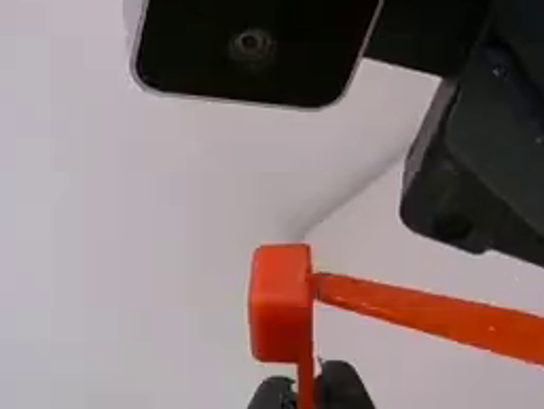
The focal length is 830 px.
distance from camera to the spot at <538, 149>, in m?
Roughly 0.123 m.
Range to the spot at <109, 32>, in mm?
It's 910 mm away.
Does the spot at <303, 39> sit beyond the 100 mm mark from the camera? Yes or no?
Yes.
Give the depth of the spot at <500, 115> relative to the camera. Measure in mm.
Its depth is about 134 mm.
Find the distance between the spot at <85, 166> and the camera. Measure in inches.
30.8 in.
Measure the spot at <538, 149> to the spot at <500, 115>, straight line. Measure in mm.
Close to 13 mm.
